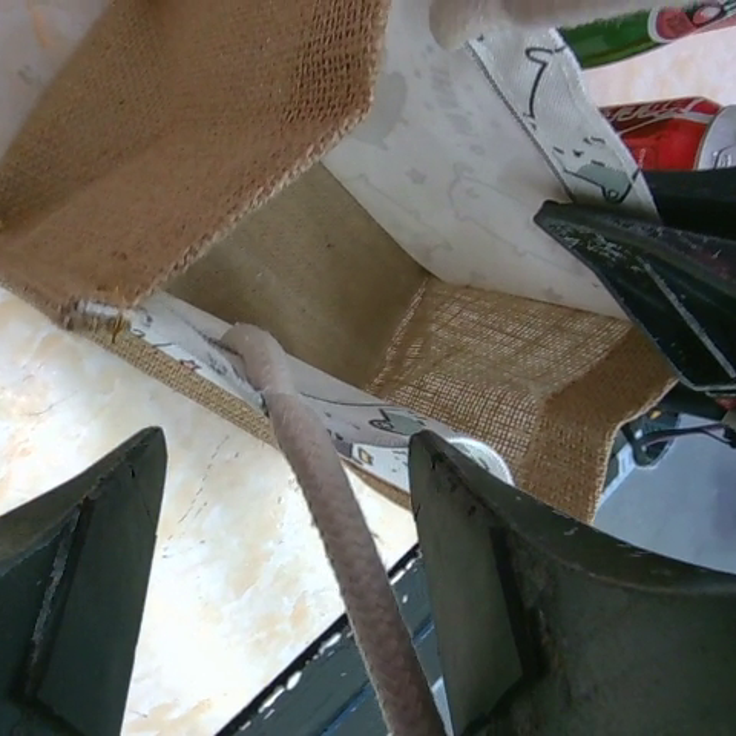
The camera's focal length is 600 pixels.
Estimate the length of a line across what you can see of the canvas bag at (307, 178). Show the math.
Real span ≈ 24.5 cm
Opposite edges: (79, 48), (669, 384)
Span in the image = √((669 − 79)² + (384 − 48)²) = 679 px
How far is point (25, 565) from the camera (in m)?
0.072
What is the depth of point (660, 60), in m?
0.434
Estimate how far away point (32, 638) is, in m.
0.073
